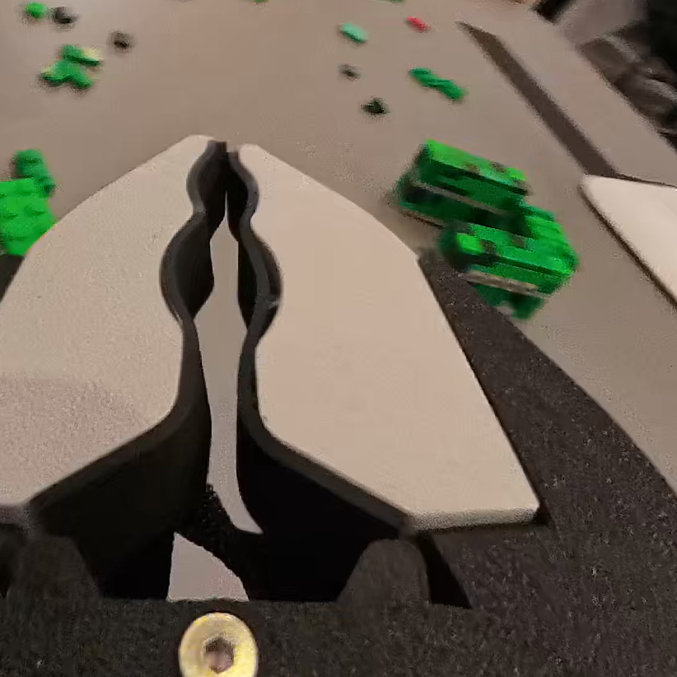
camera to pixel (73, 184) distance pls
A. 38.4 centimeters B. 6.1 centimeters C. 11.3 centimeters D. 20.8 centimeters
D.
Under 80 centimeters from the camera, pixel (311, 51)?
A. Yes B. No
A.
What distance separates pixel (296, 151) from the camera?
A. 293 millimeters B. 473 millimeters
A.
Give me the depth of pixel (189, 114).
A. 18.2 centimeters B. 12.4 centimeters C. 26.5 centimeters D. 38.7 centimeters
C.
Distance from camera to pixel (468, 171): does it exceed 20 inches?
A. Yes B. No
B.
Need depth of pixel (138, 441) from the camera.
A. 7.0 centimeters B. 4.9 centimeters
A.
